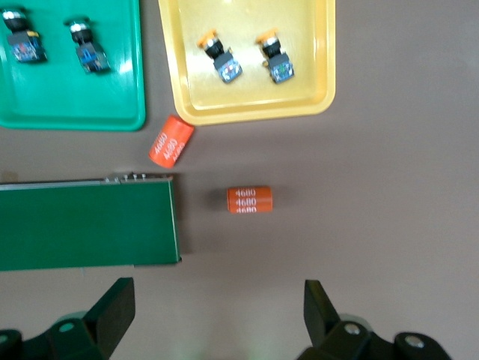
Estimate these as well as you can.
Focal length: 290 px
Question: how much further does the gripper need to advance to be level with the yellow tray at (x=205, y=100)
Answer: About 35.7 cm.

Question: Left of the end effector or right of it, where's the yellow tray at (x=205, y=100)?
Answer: Left.

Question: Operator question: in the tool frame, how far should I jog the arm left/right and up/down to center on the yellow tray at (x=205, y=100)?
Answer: Left by 4.8 cm and up by 15.8 cm.

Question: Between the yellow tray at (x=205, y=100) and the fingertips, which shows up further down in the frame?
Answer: The fingertips.

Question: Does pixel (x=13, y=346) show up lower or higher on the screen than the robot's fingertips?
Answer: Lower.

